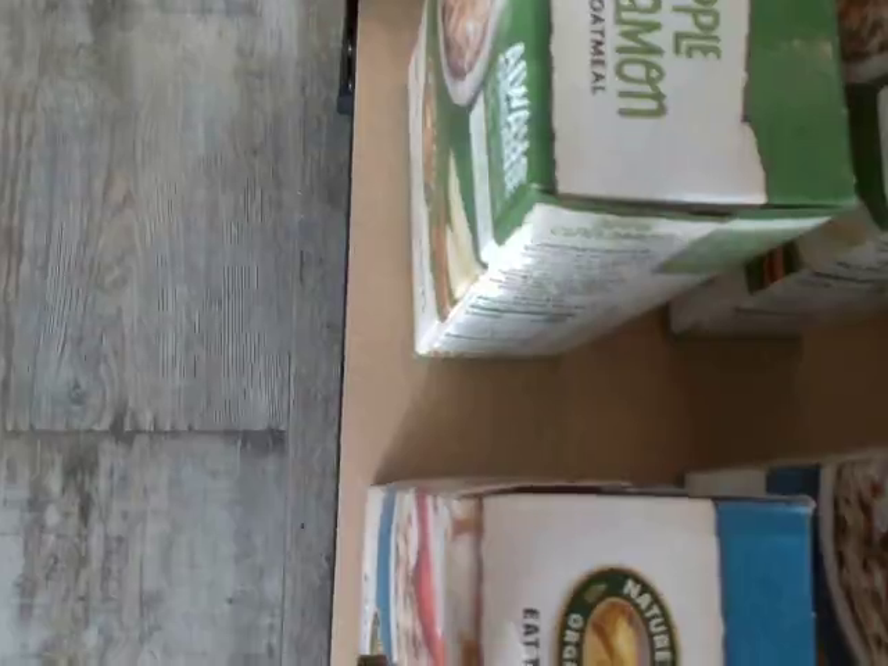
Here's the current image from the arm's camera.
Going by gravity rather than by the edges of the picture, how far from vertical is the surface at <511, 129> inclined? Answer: 6°
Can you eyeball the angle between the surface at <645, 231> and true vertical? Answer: 0°
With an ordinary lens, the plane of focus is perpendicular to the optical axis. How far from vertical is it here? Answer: 78°
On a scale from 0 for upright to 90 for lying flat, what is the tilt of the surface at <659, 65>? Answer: 86°
